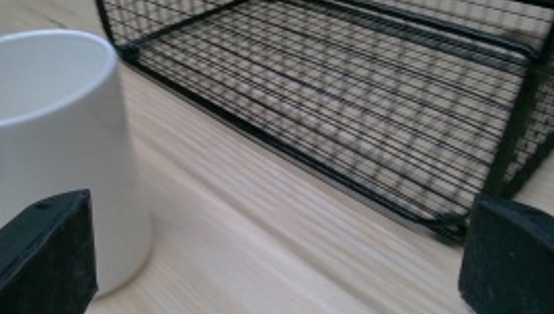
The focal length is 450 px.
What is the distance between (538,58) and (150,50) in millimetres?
310

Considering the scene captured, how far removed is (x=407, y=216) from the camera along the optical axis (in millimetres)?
235

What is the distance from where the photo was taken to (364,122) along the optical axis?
30.5cm

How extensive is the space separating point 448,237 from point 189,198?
137 millimetres

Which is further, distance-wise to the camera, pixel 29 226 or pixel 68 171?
pixel 68 171

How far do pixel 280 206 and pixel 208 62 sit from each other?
0.569ft

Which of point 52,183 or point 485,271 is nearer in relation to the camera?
point 485,271

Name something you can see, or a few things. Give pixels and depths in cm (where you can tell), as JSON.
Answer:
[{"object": "cup", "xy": [35, 142], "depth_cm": 13.5}, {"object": "basket", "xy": [374, 64]}]

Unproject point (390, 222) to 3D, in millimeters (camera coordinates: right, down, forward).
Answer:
(59, 35, 239)

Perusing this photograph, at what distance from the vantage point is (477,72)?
35.7 centimetres

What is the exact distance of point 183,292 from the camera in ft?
0.663

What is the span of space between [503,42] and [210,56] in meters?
0.260

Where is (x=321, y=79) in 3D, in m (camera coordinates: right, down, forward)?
(0.033, -0.059, 0.349)

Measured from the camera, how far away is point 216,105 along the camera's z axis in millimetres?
312

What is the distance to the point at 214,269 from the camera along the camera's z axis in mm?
213

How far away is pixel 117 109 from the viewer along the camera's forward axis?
0.162 m

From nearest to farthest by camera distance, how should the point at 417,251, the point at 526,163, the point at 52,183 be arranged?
1. the point at 52,183
2. the point at 417,251
3. the point at 526,163

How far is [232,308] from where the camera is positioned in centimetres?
19.7
